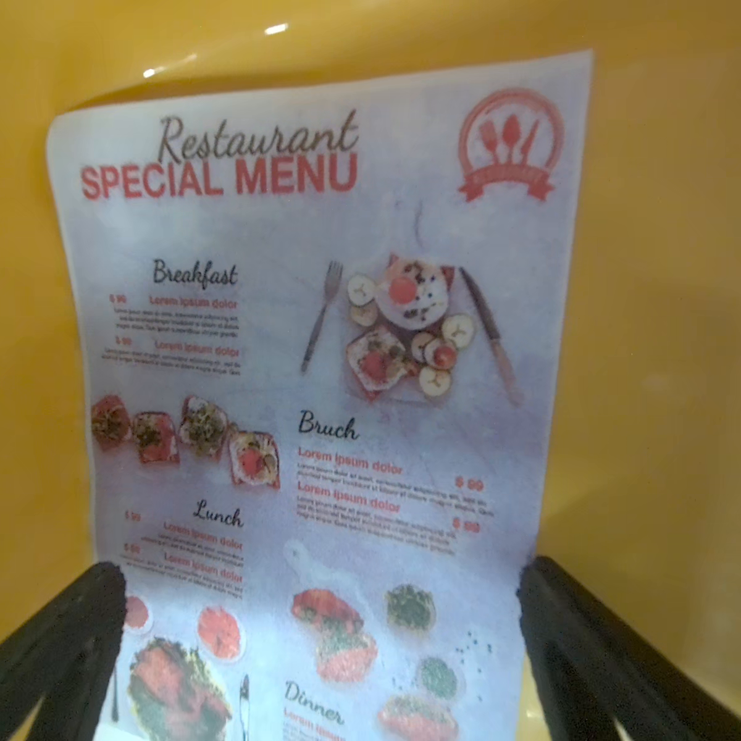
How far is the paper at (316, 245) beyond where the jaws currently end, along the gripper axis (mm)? Approx. 41mm.
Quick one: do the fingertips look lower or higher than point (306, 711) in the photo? Higher.
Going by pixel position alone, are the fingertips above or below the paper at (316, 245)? Below.
